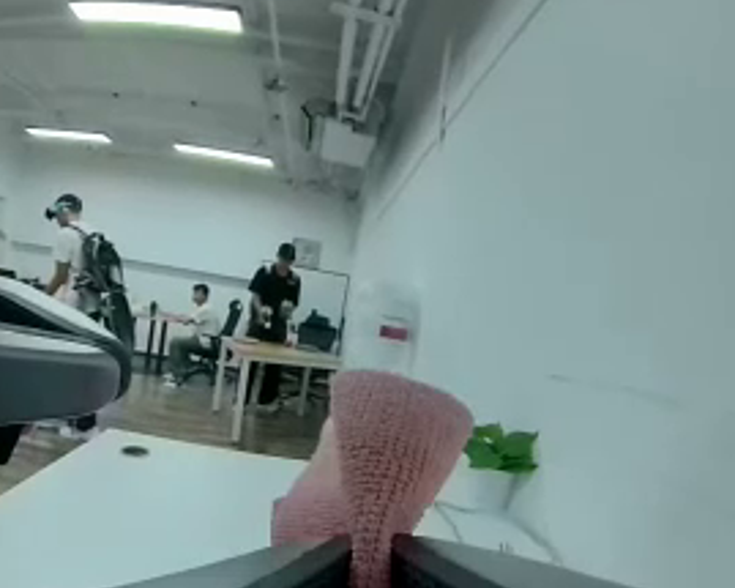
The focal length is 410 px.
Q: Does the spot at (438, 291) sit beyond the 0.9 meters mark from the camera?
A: yes
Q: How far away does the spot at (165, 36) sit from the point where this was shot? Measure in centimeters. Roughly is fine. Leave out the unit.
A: 310
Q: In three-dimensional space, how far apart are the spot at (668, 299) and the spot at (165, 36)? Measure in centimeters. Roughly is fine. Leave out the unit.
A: 403
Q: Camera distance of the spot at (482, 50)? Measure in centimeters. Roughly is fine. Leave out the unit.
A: 164
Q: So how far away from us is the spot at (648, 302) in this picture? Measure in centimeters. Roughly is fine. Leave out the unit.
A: 57
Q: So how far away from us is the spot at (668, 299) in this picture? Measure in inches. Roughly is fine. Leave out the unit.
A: 21
